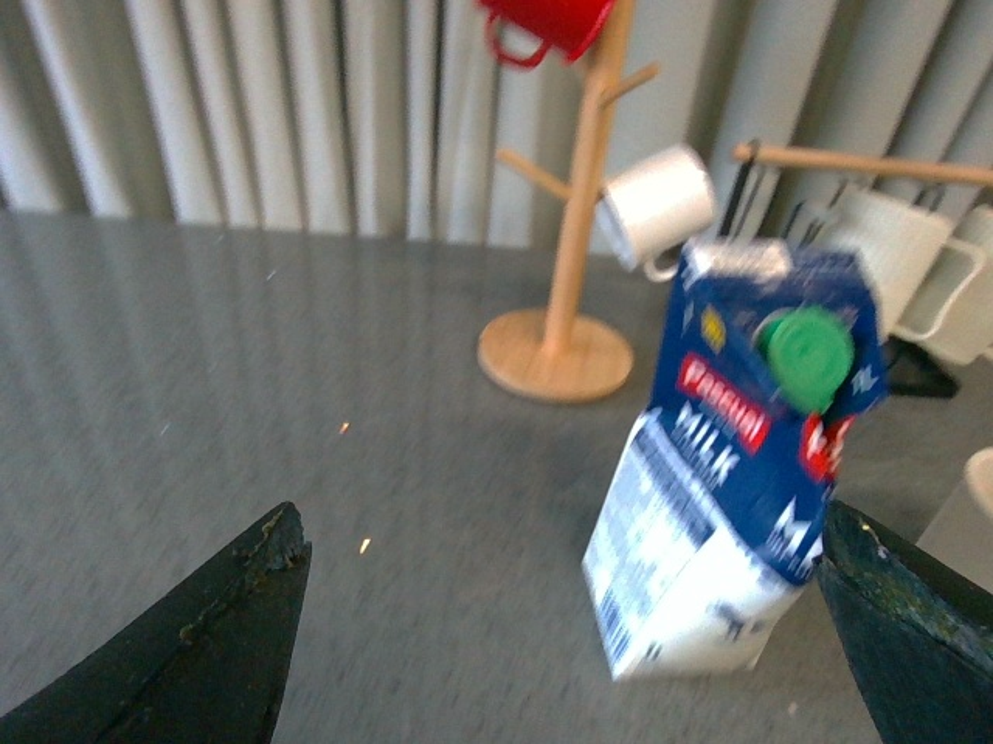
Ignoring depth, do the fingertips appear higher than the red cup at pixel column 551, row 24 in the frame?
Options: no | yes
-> no
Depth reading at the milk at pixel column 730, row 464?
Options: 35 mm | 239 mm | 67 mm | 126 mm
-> 239 mm
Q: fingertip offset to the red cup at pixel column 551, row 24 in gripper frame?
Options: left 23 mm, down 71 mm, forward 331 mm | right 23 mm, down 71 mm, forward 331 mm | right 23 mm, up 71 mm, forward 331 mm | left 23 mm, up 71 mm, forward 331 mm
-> right 23 mm, up 71 mm, forward 331 mm
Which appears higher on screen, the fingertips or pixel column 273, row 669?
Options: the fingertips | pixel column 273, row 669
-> the fingertips
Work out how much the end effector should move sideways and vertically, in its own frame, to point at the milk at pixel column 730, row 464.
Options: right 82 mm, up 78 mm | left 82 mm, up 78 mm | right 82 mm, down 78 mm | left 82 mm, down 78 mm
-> right 82 mm, down 78 mm
